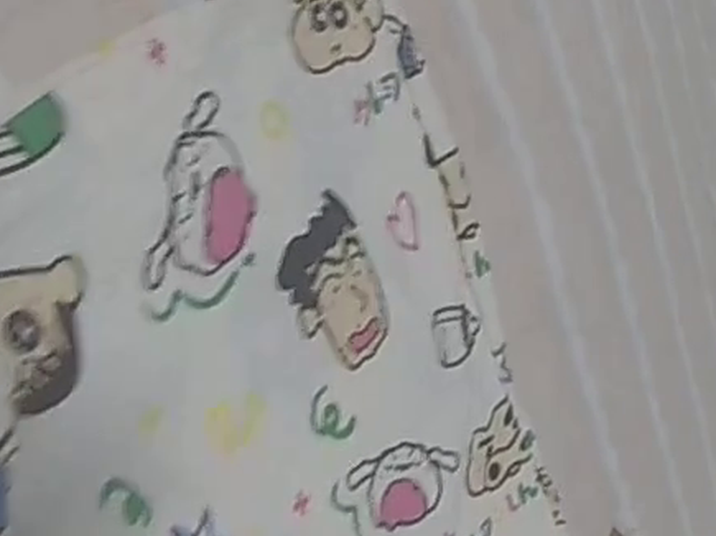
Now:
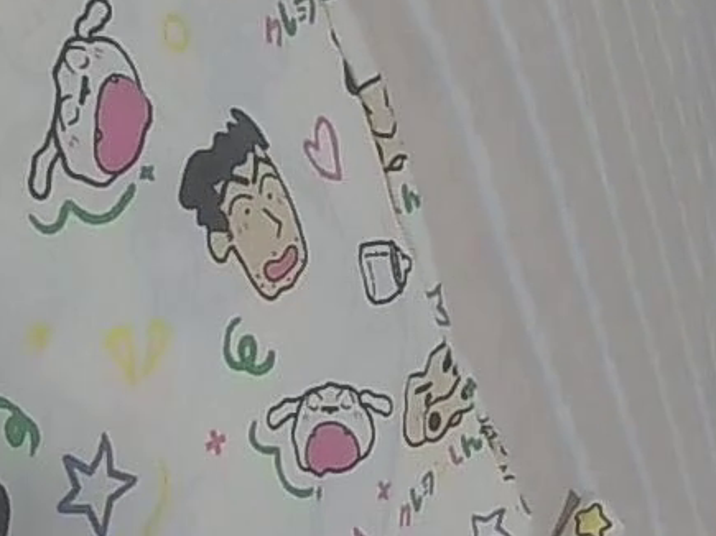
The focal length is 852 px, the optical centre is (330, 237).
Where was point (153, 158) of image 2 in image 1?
[255, 246]
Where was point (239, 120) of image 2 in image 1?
[330, 203]
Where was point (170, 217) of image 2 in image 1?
[267, 299]
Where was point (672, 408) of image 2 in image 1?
[709, 441]
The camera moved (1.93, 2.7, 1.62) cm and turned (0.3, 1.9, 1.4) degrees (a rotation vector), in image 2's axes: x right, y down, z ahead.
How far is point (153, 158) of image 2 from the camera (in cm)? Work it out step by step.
In image 1: (255, 246)
Lens distortion: small
Corrected for the turn = (255, 246) rotated by (-0.3, -1.9, -1.4) degrees = (227, 253)
Parallax in y = 253 - 158 = 95 px
Pixels from centre = 253 - 237 = 16 px
Depth = (focal length · move down - pixels from centre · move ahead) / parallax = (852 · 2.7 - 16 · 1.62) / 95 = (2300.4 - 25.92) / 95 = 2274.48 / 95 = 23.9 cm
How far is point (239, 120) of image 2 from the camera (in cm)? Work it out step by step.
In image 1: (330, 203)
Lens distortion: small
Corrected for the turn = (330, 203) rotated by (-0.3, -1.9, -1.4) degrees = (301, 208)
Parallax in y = 208 - 120 = 88 px
Pixels from centre = 208 - 237 = -29 px
Depth = (focal length · move down - pixels from centre · move ahead) / parallax = (852 · 2.7 - (-29) · 1.62) / 88 = (2300.4 - (-46.98)) / 88 = 2347.38 / 88 = 26.7 cm
